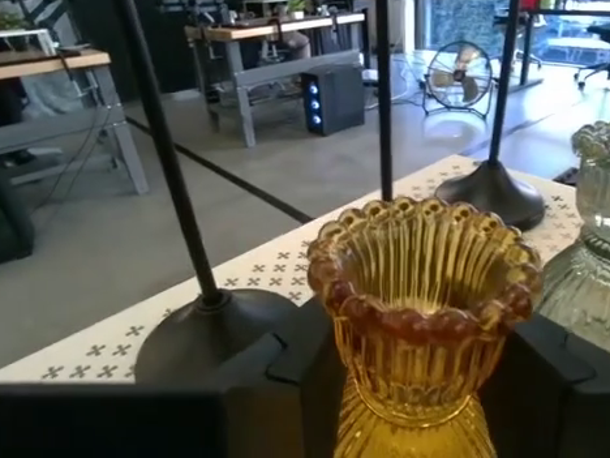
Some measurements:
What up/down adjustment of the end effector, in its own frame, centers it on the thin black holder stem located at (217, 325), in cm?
3.4 centimetres down
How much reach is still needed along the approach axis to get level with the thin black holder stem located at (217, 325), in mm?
40 millimetres
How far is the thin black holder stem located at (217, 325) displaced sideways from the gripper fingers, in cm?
6.8 centimetres to the left
